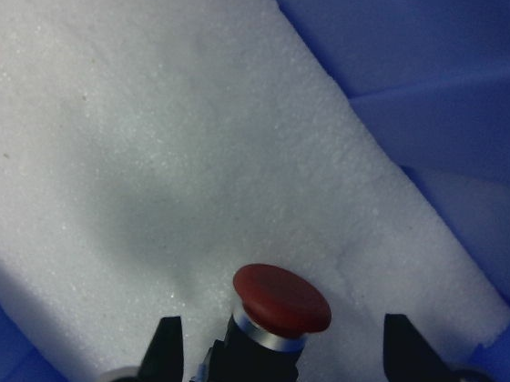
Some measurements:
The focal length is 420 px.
camera-to-red-capped button distance	5.8 inches
TCP vertical move in camera frame for the red-capped button	up
